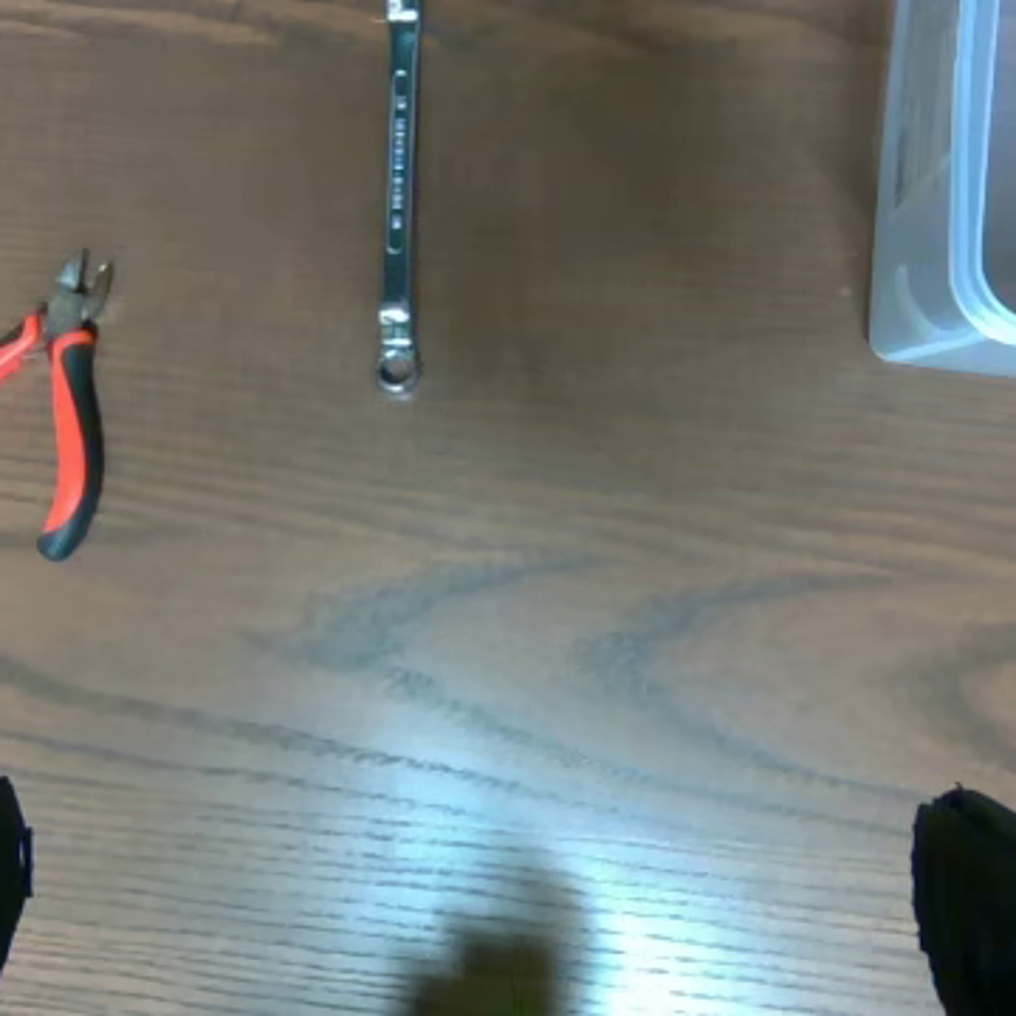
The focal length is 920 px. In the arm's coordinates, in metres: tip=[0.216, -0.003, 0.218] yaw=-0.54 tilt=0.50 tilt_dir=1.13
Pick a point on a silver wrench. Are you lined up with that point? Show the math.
Silver wrench: pixel (399, 354)
Going straight down, the gripper lands at: (503, 633)
Offset right in the image ≈ -0.038 m
Offset up in the image ≈ 0.098 m
Image right, in the arm's axes = (cos(yaw), sin(yaw)) = (cos(-0.54), sin(-0.54)) = (0.858, -0.514)
Image up, in the arm's axes = (-sin(yaw), cos(yaw)) = (0.514, 0.858)
Move = offset right · image right + offset up · image up = -0.038 · (0.858, -0.514) + 0.098 · (0.514, 0.858) = (0.018, 0.104) m
New position = tip + move = (0.216, -0.003) + (0.018, 0.104) = (0.234, 0.101) m
Distance to move = √(0.018² + 0.104²) = 0.106 m
Lined up (within 0.02 m)? 0.106 ≥ 0.02, so no
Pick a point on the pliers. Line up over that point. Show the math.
Pliers: pixel (55, 334)
Going straight down, the gripper lands at: (503, 633)
Offset right in the image ≈ -0.164 m
Offset up in the image ≈ 0.107 m
Image right, in the arm's axes = (cos(yaw), sin(yaw)) = (cos(-0.54), sin(-0.54)) = (0.858, -0.514)
Image up, in the arm's axes = (-sin(yaw), cos(yaw)) = (0.514, 0.858)
Move = offset right · image right + offset up · image up = -0.164 · (0.858, -0.514) + 0.107 · (0.514, 0.858) = (-0.086, 0.176) m
New position = tip + move = (0.216, -0.003) + (-0.086, 0.176) = (0.130, 0.173) m
Distance to move = √((-0.086)² + 0.176²) = 0.196 m
Lined up already (within 0.02 m)? 0.196 ≥ 0.02, so no
